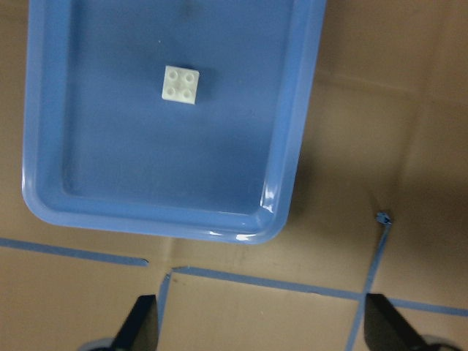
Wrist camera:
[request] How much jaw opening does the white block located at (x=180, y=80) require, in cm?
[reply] My estimate is 3.5 cm.
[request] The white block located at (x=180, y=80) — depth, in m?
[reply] Estimated at 0.353 m.
